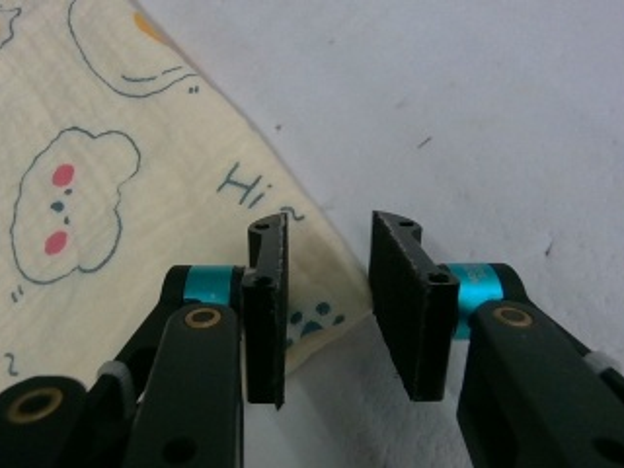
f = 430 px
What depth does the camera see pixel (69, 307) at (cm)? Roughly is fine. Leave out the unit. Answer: 12
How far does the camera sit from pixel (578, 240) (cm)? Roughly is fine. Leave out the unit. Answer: 10
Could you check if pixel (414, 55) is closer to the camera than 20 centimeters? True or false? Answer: true
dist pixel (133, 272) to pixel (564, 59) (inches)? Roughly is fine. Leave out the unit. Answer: 5
